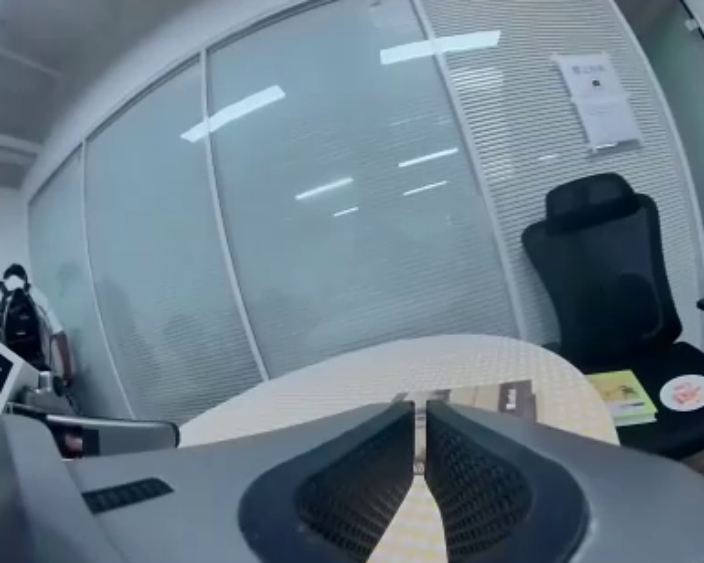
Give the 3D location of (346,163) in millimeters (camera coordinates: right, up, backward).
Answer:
(-34, 462, -1049)

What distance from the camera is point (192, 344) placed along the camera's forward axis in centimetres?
128.8

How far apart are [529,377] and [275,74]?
1.473m

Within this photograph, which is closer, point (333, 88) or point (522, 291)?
point (522, 291)

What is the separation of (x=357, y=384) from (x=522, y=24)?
1.607m

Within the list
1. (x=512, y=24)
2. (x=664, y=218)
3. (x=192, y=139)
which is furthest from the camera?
(x=192, y=139)

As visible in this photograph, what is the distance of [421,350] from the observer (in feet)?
2.495

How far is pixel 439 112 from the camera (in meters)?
0.943

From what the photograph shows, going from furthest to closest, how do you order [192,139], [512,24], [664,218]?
1. [192,139]
2. [512,24]
3. [664,218]

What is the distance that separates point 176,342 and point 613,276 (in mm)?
1880

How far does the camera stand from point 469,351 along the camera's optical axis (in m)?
0.618

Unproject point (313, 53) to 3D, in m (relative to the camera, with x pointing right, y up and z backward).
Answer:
(-0.222, 1.009, -1.046)

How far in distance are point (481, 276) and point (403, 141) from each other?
613 mm

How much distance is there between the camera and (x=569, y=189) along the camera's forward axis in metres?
0.715

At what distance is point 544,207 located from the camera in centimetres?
87.4

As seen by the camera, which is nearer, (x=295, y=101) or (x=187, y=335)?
(x=295, y=101)

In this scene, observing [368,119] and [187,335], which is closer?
[368,119]

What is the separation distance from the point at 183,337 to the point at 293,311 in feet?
2.030

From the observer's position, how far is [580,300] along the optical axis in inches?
28.98

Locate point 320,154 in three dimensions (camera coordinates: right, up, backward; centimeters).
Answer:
(-13.9, 50.7, -107.0)

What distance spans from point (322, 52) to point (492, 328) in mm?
1401

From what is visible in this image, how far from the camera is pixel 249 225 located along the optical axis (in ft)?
3.830

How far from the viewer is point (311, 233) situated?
1104mm
